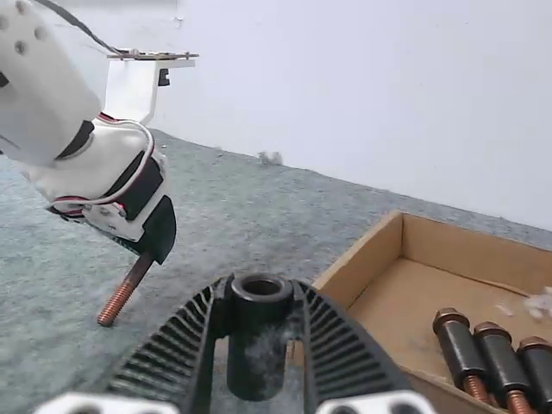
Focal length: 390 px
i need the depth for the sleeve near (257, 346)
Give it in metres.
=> It's roughly 0.113 metres from the lens.
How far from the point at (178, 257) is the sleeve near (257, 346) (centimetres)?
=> About 21.3 centimetres, straight-line.
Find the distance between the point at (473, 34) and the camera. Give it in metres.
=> Roughly 0.346 metres from the viewpoint.
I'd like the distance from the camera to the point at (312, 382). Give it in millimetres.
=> Somewhere near 82 millimetres.
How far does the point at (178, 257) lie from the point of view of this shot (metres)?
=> It's about 0.312 metres away.
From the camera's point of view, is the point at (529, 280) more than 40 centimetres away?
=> no
